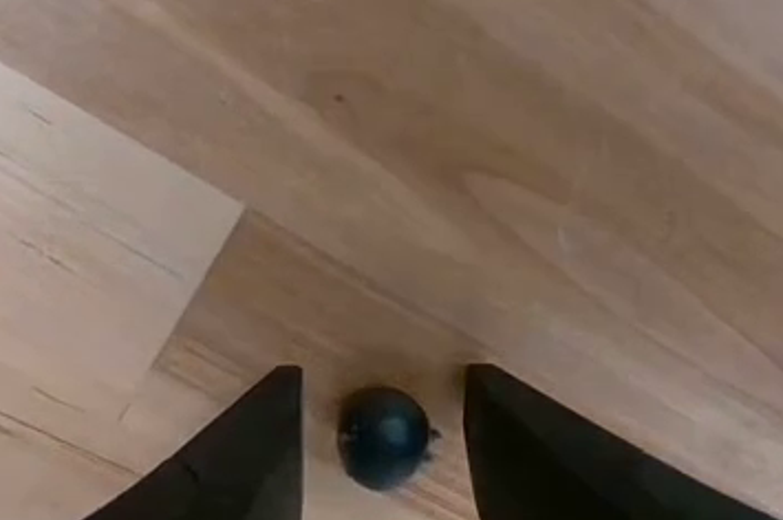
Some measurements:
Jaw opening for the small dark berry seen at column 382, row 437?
0.016 m
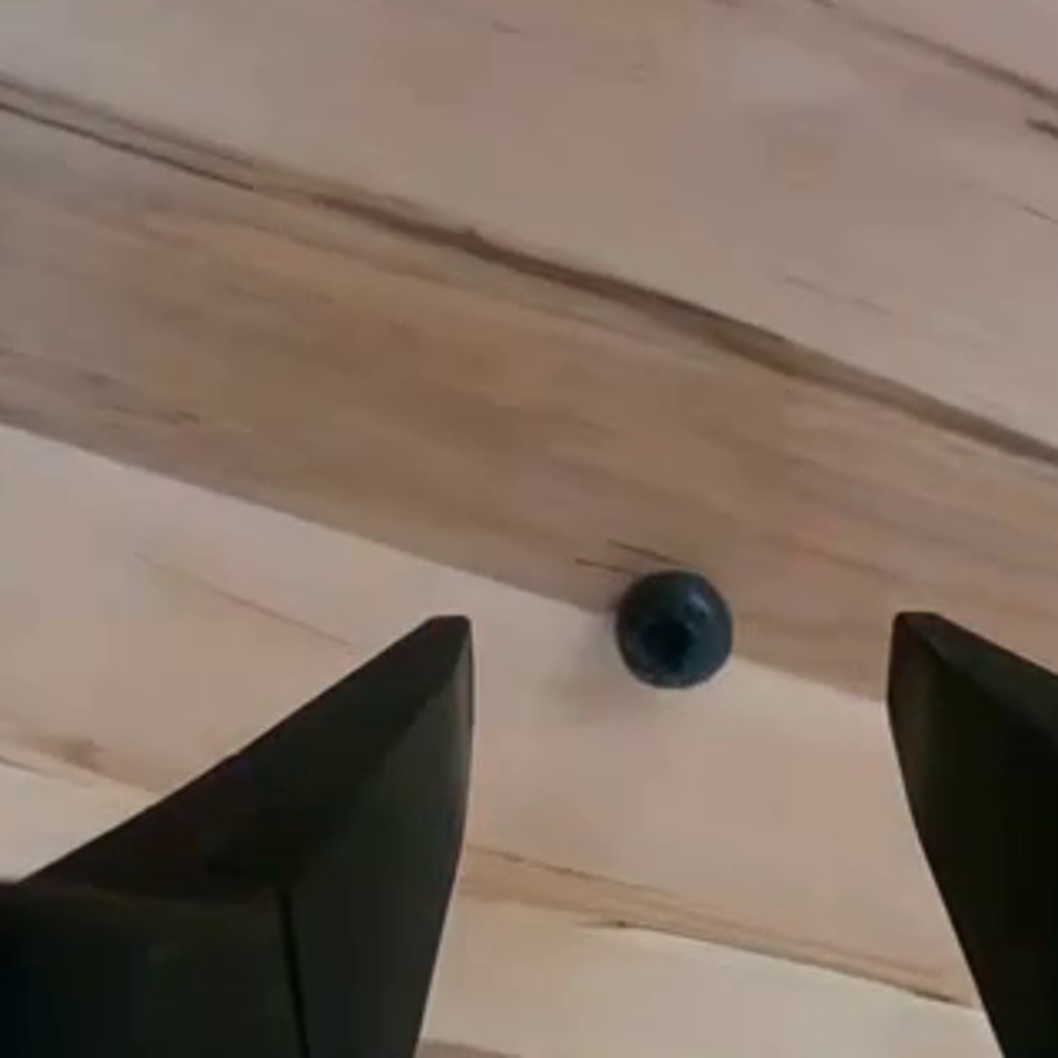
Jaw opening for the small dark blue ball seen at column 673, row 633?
0.015 m
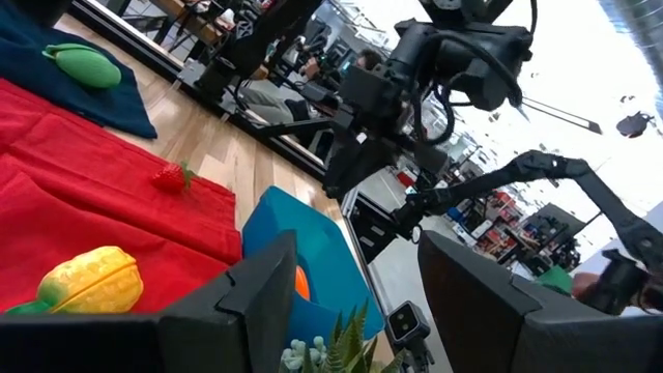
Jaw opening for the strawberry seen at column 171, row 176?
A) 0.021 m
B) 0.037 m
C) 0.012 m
B)
